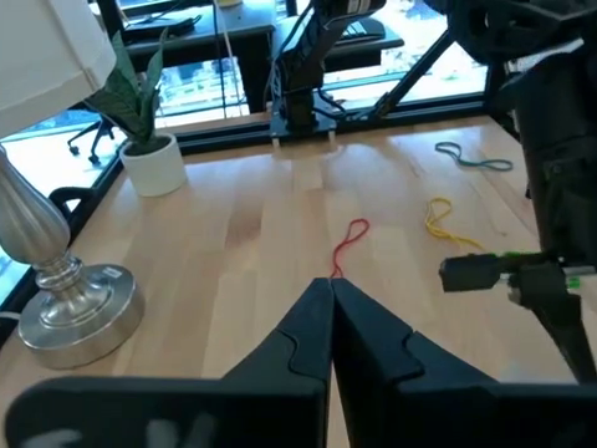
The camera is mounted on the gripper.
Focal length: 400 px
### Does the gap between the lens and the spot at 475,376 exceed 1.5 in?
Yes.

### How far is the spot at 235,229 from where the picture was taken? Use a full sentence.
Looking through the camera, the spot at 235,229 is about 22.3 in away.

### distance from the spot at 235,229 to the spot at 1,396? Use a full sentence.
The vector from the spot at 235,229 to the spot at 1,396 has a length of 12.6 in.

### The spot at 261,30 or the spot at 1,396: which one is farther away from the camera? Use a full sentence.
Of the spot at 261,30 and the spot at 1,396, the one with the larger depth is the spot at 261,30.

